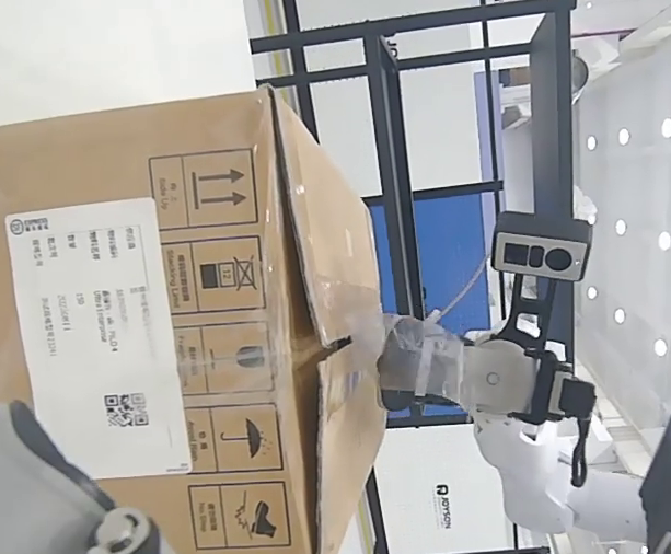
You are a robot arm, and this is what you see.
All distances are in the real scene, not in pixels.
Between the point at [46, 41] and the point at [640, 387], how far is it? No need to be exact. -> ~646 cm
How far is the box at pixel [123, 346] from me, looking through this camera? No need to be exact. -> ~26 cm
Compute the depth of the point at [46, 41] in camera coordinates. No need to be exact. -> ~36 cm
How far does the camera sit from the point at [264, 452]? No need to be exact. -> ~24 cm
